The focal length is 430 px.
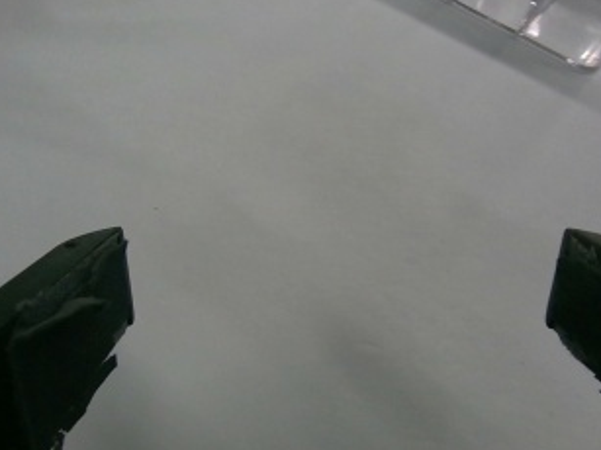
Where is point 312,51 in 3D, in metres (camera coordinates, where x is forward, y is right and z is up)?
(0.222, 0.006, 0.091)

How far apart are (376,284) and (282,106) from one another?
9.7cm

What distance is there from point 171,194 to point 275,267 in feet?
0.188

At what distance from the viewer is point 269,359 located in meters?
0.156

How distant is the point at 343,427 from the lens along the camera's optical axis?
14.7cm

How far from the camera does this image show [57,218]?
7.15 inches

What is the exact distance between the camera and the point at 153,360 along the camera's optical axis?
15.6 centimetres

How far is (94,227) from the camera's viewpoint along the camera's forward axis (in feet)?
0.590

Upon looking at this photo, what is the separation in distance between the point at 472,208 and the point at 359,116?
67mm

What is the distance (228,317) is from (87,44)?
171mm

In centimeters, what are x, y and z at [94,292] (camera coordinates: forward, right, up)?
(7.5, -3.7, -1.2)

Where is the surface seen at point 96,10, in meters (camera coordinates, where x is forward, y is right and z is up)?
(0.238, -0.115, 0.122)

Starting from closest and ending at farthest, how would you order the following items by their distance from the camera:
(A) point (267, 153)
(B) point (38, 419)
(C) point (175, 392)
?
(B) point (38, 419)
(C) point (175, 392)
(A) point (267, 153)

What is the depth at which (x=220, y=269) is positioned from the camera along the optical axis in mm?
171

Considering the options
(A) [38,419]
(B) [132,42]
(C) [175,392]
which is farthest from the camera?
(B) [132,42]

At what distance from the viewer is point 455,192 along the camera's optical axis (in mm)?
186

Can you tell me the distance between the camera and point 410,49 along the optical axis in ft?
0.729

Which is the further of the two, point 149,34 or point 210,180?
point 149,34

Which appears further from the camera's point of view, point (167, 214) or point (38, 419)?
point (167, 214)

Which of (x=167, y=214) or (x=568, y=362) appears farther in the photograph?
(x=167, y=214)

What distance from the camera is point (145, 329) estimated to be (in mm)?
161

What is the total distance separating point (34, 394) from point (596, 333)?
0.093m

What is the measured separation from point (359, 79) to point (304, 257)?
0.099m
